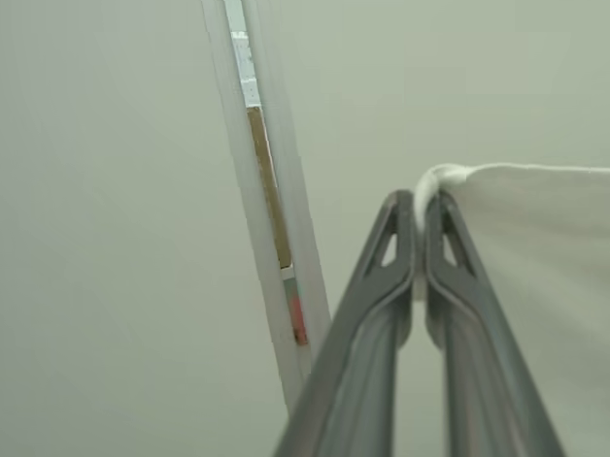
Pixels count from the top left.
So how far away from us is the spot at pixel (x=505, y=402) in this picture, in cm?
6 cm

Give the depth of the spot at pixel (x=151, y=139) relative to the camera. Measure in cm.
65 cm

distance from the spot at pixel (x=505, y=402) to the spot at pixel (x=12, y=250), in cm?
66 cm

